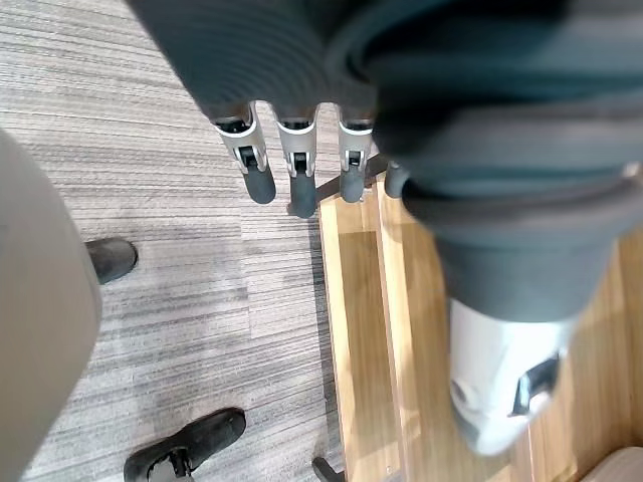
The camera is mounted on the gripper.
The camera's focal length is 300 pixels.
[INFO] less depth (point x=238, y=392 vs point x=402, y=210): Point x=402, y=210
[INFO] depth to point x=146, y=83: 0.50 m
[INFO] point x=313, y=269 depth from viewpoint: 0.63 m
